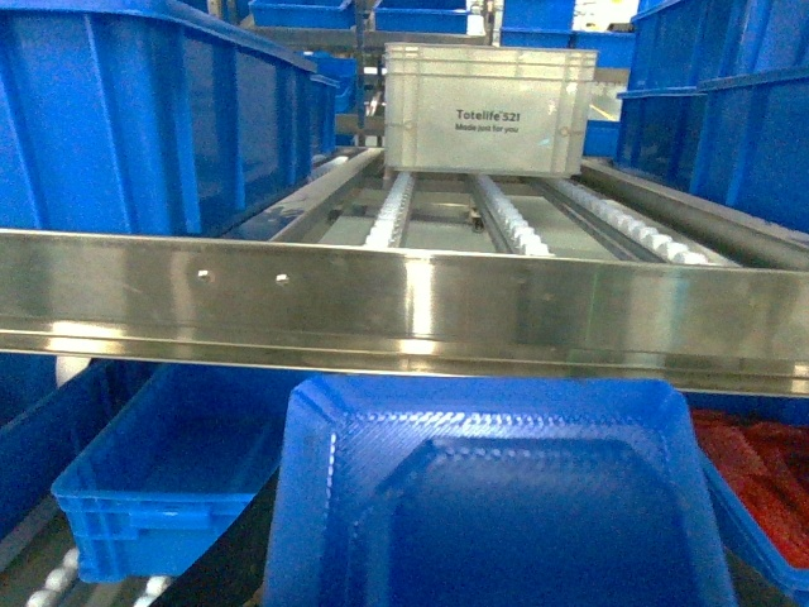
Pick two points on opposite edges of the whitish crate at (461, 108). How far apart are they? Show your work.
Real size ≈ 36.2 cm
Edges: (387, 106), (587, 114)
Apparent size = √((587 − 387)² + (114 − 106)²) = 200 px
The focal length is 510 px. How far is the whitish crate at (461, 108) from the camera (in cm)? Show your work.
Depth = focal length × real size / apparent size = 510 × 36.2 / 200 = 92.3 cm
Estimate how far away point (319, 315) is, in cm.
36.5
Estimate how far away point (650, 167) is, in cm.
100.5
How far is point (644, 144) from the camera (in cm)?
103.3
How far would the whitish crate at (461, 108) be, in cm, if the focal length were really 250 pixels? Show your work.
Depth = focal length × real size / apparent size = 250 × 36.2 / 200 = 45.2 cm
